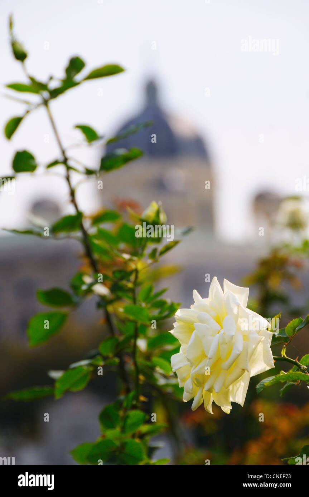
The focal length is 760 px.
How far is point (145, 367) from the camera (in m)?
0.684
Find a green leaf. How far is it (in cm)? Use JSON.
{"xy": [30, 393], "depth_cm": 67.6}
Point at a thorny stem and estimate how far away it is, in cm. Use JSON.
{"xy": [85, 240], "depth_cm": 71.2}
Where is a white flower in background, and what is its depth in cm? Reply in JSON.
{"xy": [220, 347], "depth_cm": 49.8}
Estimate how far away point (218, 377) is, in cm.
50.6
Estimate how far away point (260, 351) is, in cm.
50.9
